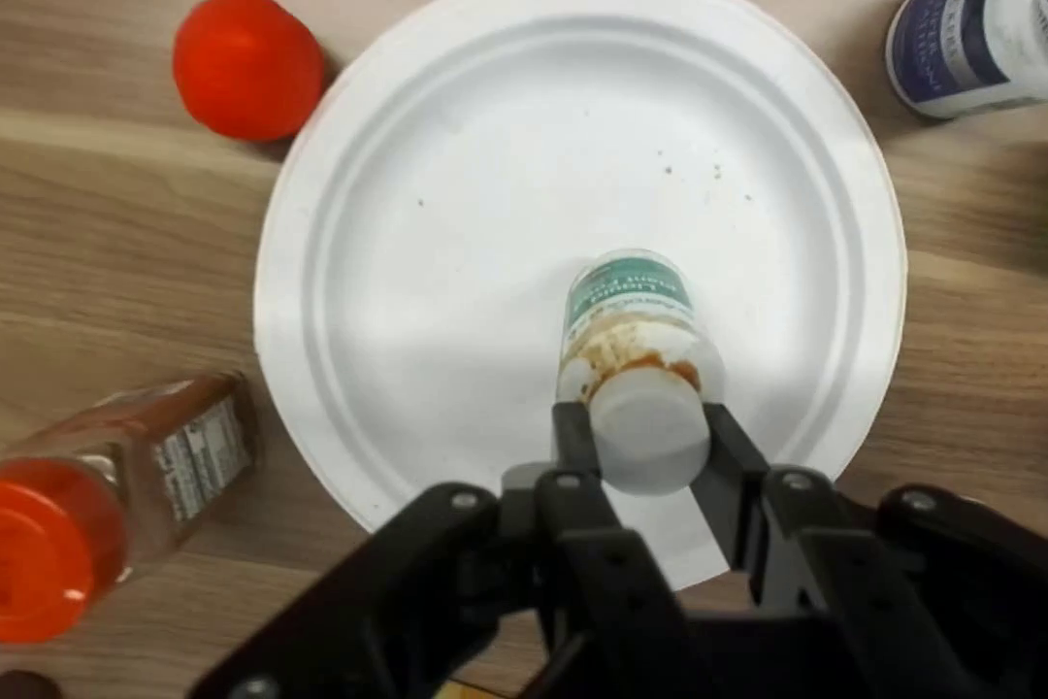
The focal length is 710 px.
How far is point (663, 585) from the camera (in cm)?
9.2
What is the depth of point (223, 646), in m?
0.298
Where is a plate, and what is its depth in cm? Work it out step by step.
Position in the image: (462, 232)
Edge pixels: (255, 281), (899, 211)
Apparent size = sqrt((899 - 255)^2 + (281 - 211)^2) = 648 px
Physical size: about 21.3 cm
Distance = focal length * physical size / apparent size = 710 * 21.3 / 648 = 23.3 cm
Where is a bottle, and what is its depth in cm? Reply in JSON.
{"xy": [631, 316], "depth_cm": 17.6}
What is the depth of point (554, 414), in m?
0.158
